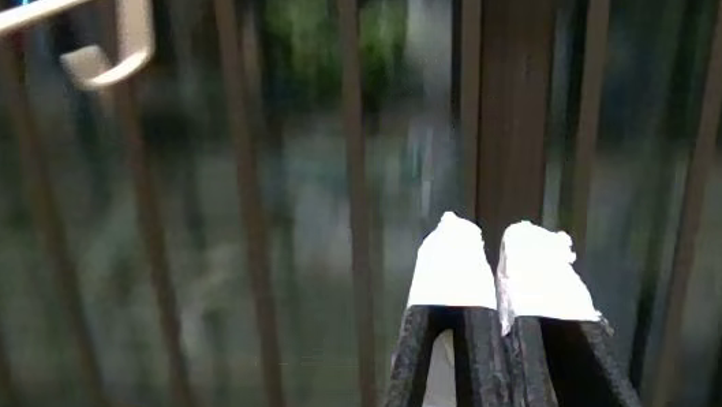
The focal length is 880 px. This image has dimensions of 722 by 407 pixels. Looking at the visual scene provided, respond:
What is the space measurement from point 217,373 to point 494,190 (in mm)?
502

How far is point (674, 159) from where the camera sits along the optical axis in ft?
3.18

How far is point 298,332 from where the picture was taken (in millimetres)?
1199

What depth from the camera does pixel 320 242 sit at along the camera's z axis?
1126mm

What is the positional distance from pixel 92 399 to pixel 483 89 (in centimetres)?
75.7

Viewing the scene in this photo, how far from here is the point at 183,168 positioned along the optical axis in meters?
1.10

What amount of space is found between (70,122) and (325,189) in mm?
314

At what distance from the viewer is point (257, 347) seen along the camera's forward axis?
1223 millimetres

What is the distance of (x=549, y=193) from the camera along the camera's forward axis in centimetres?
101.7

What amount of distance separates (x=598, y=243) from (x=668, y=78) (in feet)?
0.70

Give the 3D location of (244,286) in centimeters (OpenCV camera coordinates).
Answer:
(-15.1, 11.1, 117.6)

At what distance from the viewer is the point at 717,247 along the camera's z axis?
1007 mm

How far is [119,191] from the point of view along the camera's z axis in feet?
3.73

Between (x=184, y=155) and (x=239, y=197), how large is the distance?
82 mm

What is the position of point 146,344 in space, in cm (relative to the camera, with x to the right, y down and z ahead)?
(-29.9, 20.0, 125.4)

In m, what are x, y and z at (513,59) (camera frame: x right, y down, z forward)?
(0.160, -0.148, 0.937)

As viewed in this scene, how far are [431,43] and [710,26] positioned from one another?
0.29 m

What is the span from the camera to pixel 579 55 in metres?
0.94
